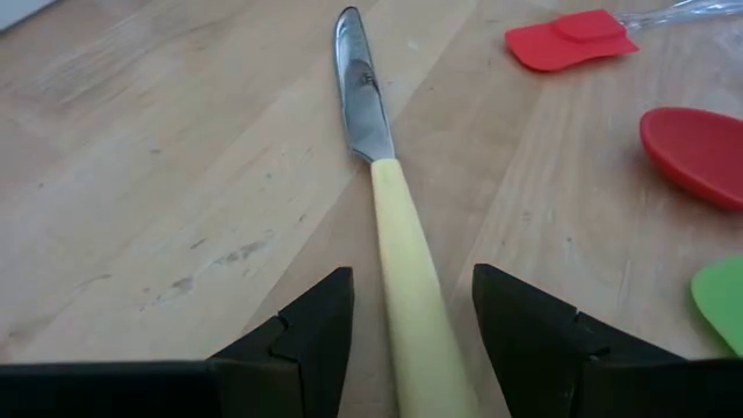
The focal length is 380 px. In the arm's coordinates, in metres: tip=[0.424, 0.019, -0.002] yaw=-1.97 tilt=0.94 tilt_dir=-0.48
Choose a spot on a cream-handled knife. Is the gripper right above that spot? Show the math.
Cream-handled knife: at (395, 232)
Where the gripper would land: (409, 278)
Error right in the picture: about -0.004 m
Error up in the picture: about 0.014 m
Picture right, in the arm's axes = (cos(yaw), sin(yaw)) = (cos(-1.97), sin(-1.97)) = (-0.389, -0.921)
Picture up, in the arm's axes = (-sin(yaw), cos(yaw)) = (0.921, -0.389)
Move = error right * picture right + error up * picture up = -0.004 * (-0.389, -0.921) + 0.014 * (0.921, -0.389) = (0.014, -0.002) m
Target = tip + move = (0.424, 0.019) + (0.014, -0.002) = (0.438, 0.017) m
Distance to move = sqrt(0.014^2 + (-0.002)^2) = 0.014 m
Lined up (within 0.02 m)? 0.014 < 0.02, so yes
